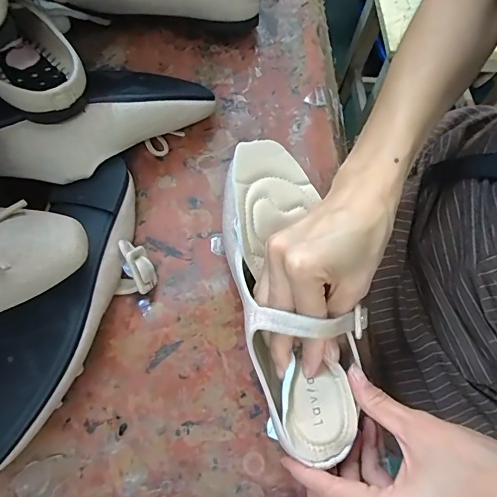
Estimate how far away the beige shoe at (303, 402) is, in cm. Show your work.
Edges: (258, 139), (334, 467)
Physical size parallel to the image plane ≈ 24.6 cm
Apparent size = √((334 − 258)² + (467 − 139)²) = 337 px
Focal length ≈ 410 px
Distance from the camera = focal length × physical size / apparent size = 410 × 24.6 / 337 = 29.9 cm
